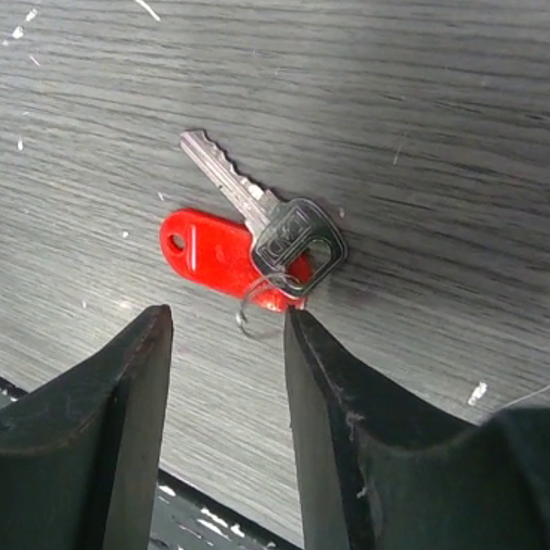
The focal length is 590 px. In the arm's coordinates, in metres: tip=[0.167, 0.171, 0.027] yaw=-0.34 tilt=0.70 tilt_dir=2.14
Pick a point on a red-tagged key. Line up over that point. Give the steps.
Red-tagged key: pixel (266, 224)
Going straight down, the gripper lands at: (256, 293)
Offset right in the image ≈ 0.002 m
Offset up in the image ≈ 0.021 m
Image right, in the arm's axes = (cos(yaw), sin(yaw)) = (cos(-0.34), sin(-0.34)) = (0.943, -0.333)
Image up, in the arm's axes = (-sin(yaw), cos(yaw)) = (0.333, 0.943)
Move = offset right × image right + offset up × image up = 0.002 × (0.943, -0.333) + 0.021 × (0.333, 0.943) = (0.009, 0.019) m
Goal = tip + move = (0.167, 0.171) + (0.009, 0.019) = (0.176, 0.190) m
Length of the move = √(0.009² + 0.019²) = 0.021 m
Lined up before moving (within 0.02 m)? 0.021 ≥ 0.02, so no
